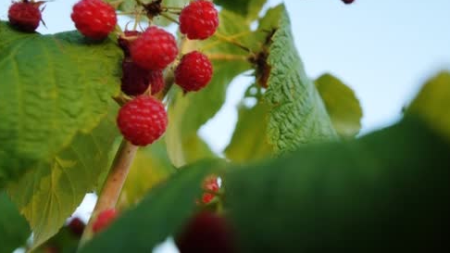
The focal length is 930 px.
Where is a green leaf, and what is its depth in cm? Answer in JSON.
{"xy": [291, 91], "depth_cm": 37.8}
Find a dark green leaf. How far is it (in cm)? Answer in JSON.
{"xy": [64, 180], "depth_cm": 37.7}
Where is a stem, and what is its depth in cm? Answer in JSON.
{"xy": [111, 185], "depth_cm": 33.2}
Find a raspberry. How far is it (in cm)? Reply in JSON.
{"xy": [143, 120], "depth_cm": 33.1}
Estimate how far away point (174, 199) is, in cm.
23.6
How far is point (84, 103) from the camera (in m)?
0.323
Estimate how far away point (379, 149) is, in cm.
21.9
